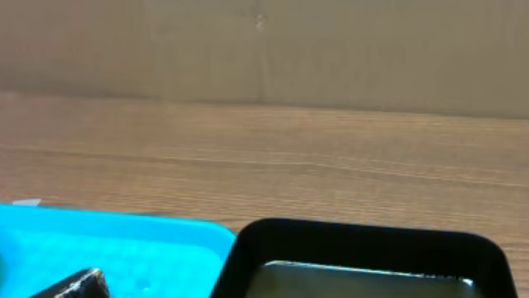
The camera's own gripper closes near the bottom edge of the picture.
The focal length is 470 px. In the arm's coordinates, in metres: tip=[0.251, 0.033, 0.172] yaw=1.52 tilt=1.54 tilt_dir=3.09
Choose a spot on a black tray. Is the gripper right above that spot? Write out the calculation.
Black tray: pixel (436, 255)
Where the gripper would land: below the image
Gap right in the image ≈ 0.076 m
Gap up in the image ≈ 0.197 m
Image right, in the arm's axes = (cos(yaw), sin(yaw)) = (cos(1.52), sin(1.52)) = (0.051, 0.999)
Image up, in the arm's axes = (-sin(yaw), cos(yaw)) = (-0.999, 0.051)
Move = gap right × image right + gap up × image up = 0.076 × (0.051, 0.999) + 0.197 × (-0.999, 0.051) = (-0.193, 0.086) m
Goal = tip + move = (0.251, 0.033) + (-0.193, 0.086) = (0.058, 0.119) m
Distance to move = √((-0.193)² + 0.086²) = 0.211 m
Lined up (within 0.02 m)? 0.211 ≥ 0.02, so no
